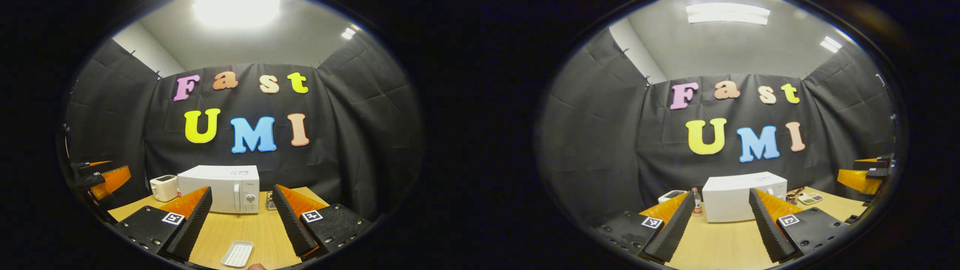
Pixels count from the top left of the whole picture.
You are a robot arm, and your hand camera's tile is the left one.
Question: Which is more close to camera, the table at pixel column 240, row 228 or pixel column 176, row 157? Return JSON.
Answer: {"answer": "table at pixel column 240, row 228"}

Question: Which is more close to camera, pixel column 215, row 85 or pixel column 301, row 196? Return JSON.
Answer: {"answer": "pixel column 301, row 196"}

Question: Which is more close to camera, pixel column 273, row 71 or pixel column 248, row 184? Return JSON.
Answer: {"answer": "pixel column 248, row 184"}

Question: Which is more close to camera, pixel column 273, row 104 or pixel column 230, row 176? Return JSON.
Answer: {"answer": "pixel column 230, row 176"}

